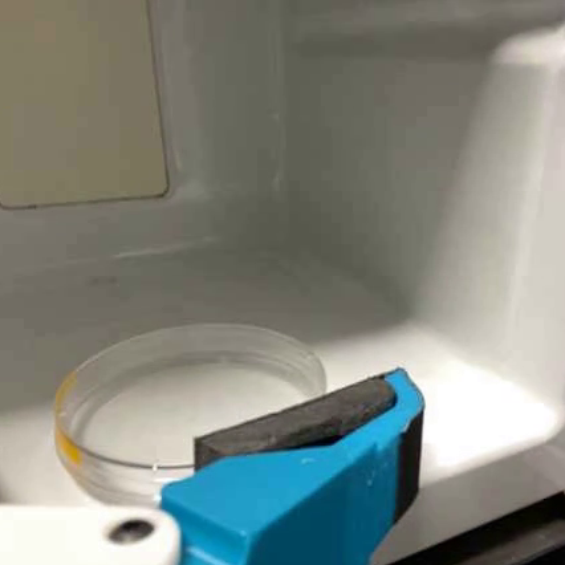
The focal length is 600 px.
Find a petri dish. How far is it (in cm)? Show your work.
Pixel: (133, 407)
Endpoints: (66, 469), (271, 332)
Apparent span = √((271 - 66)² + (469 - 332)²) = 247 px
Actual span ≈ 10.1 cm
Depth = focal length × actual span / apparent span = 600 × 10.1 / 247 = 24.5 cm
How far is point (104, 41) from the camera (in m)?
0.365
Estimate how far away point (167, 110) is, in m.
0.395
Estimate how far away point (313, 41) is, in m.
0.376
